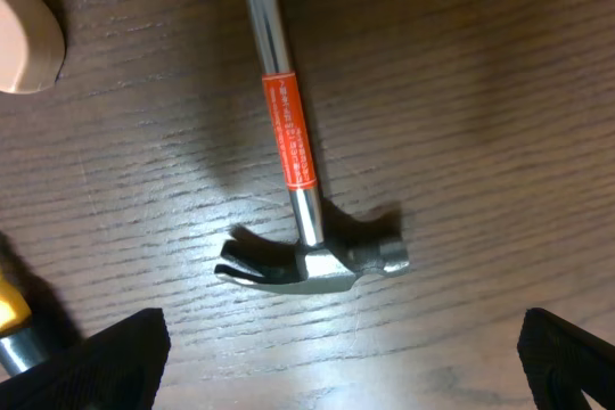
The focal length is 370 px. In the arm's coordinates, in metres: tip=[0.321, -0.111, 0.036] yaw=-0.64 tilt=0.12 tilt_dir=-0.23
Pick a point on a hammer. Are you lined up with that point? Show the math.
Hammer: at (317, 267)
Where the gripper would land: (329, 266)
Offset right in the picture ≈ -0.004 m
Offset up in the picture ≈ -0.001 m
Picture right, in the arm's axes = (cos(yaw), sin(yaw)) = (cos(-0.64), sin(-0.64)) = (0.802, -0.597)
Picture up, in the arm's axes = (-sin(yaw), cos(yaw)) = (0.597, 0.802)
Move = offset right × picture right + offset up × picture up = -0.004 × (0.802, -0.597) + (-0.001) × (0.597, 0.802) = (-0.004, 0.002) m
Target = tip + move = (0.321, -0.111) + (-0.004, 0.002) = (0.317, -0.109) m
Length of the move = √((-0.004)² + 0.002²) = 0.004 m
Lined up (within 0.02 m)? 0.004 < 0.02, so yes
